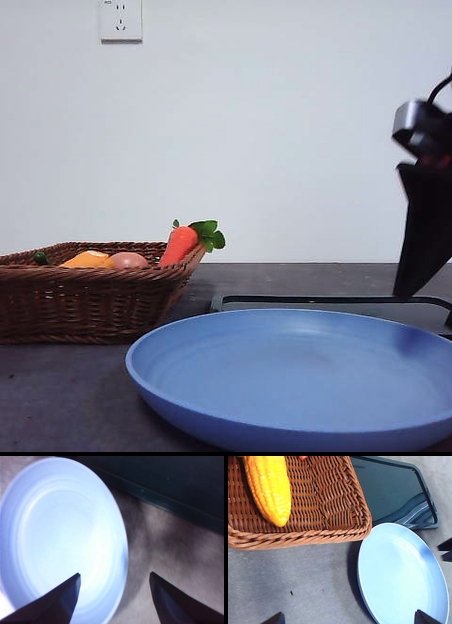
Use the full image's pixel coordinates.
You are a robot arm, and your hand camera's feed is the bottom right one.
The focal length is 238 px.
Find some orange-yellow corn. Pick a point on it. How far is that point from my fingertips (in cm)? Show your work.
Where the fingertips would meet: at (352, 617), depth ≈ 12.3 cm
Orange-yellow corn: at (268, 478), depth ≈ 26.1 cm
Ahead = object depth − fingertip depth = 26.1 − 12.3 = 13.8 cm
Right of the fingertips ≈ -9.0 cm
Down from the fingertips ≈ -11.9 cm
Total distance = √(ahead² + right² + down²) = √(13.8² + (-9.0)² + (-11.9)²) = 20.3 cm
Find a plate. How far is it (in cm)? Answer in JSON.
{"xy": [405, 576], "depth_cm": 41.8}
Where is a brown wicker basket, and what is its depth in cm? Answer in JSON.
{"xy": [310, 512], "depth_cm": 33.7}
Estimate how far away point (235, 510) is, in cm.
27.4
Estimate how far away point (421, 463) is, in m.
0.62
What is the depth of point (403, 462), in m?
0.57
